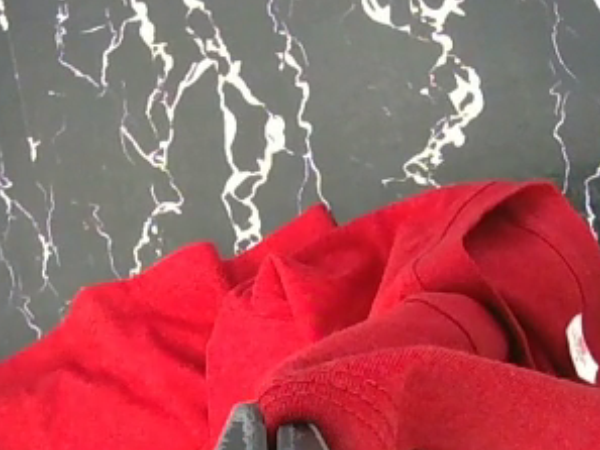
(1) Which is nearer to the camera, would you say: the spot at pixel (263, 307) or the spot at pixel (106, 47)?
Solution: The spot at pixel (263, 307)
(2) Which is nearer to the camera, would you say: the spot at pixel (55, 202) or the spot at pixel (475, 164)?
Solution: The spot at pixel (475, 164)
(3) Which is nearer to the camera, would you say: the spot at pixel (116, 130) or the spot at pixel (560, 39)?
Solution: The spot at pixel (560, 39)
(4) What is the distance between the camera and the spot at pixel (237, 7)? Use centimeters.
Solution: Around 48.2 cm
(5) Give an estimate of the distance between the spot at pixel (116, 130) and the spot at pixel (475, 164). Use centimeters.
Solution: Around 21.5 cm
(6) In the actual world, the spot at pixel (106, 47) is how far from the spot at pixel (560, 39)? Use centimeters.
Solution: Around 26.7 cm
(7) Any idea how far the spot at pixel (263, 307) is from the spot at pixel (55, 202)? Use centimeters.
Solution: Around 17.0 cm
